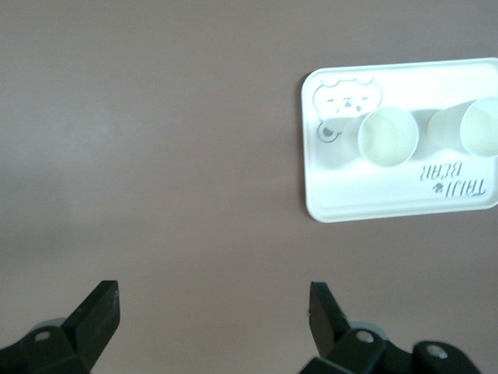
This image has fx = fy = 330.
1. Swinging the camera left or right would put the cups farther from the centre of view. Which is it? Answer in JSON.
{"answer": "left"}
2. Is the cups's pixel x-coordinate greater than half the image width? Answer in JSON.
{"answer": "yes"}
